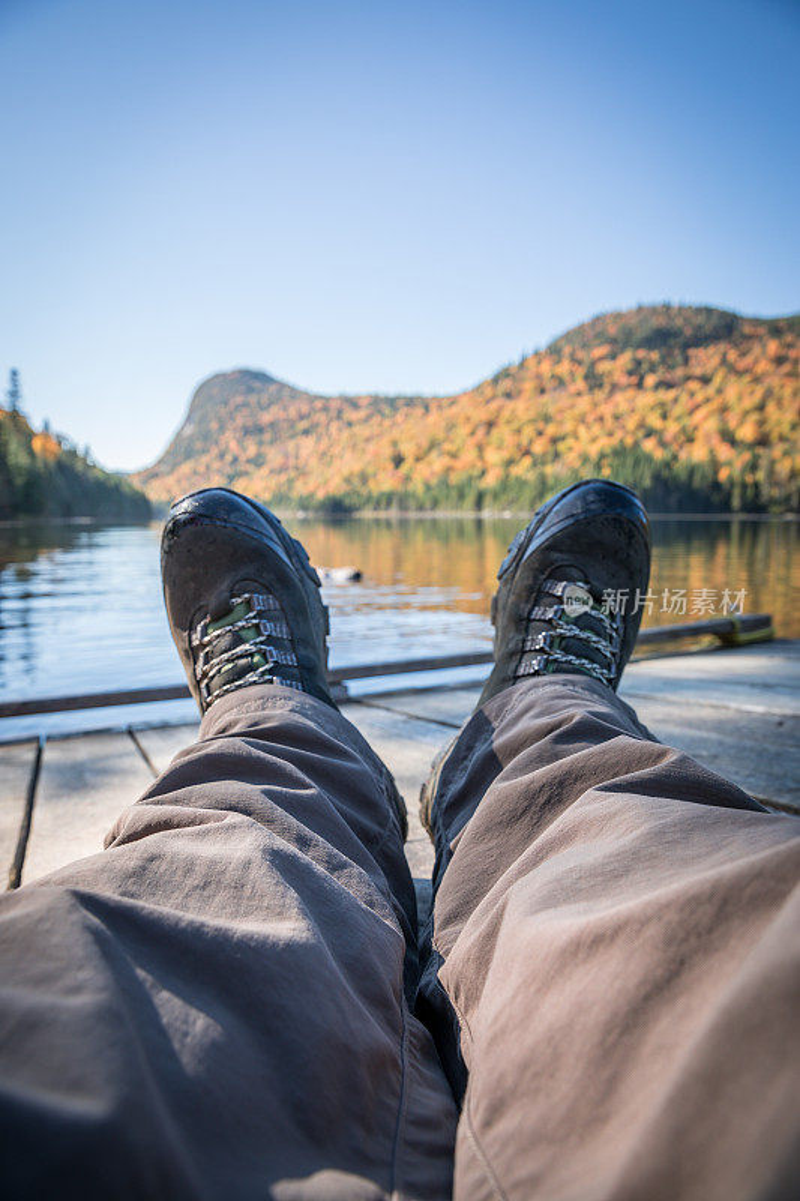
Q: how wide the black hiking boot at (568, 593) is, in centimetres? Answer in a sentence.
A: My estimate is 9.9 centimetres.
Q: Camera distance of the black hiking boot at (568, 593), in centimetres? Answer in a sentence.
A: I'd estimate 54.4 centimetres.
